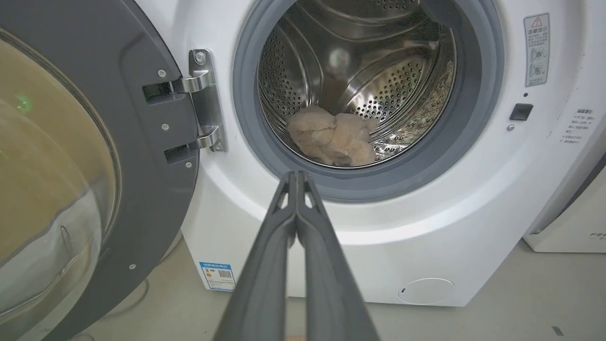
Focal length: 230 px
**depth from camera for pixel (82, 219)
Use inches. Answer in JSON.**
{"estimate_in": 7.0}

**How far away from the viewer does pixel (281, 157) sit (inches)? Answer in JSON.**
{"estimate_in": 15.1}

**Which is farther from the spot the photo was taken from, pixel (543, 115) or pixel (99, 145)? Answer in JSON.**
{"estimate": "pixel (543, 115)"}

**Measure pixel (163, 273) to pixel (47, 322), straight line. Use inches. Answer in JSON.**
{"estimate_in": 19.1}

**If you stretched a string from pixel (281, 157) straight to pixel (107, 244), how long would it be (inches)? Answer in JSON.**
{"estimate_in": 9.9}

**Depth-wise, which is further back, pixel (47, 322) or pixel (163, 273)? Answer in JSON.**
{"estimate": "pixel (163, 273)"}

